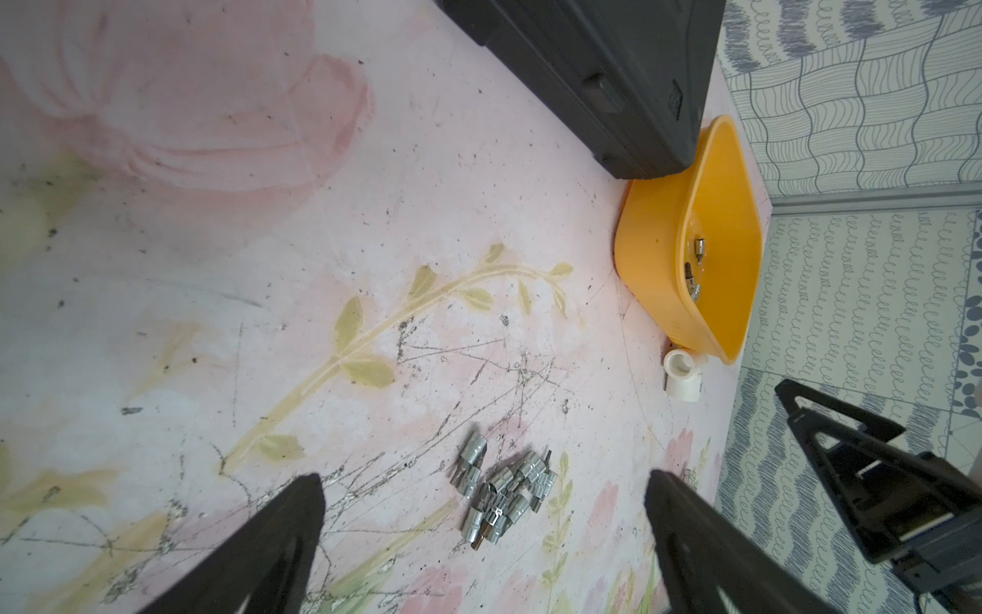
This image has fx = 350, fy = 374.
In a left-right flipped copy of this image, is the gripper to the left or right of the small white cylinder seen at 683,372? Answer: Right
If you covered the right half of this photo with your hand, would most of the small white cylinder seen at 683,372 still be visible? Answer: No
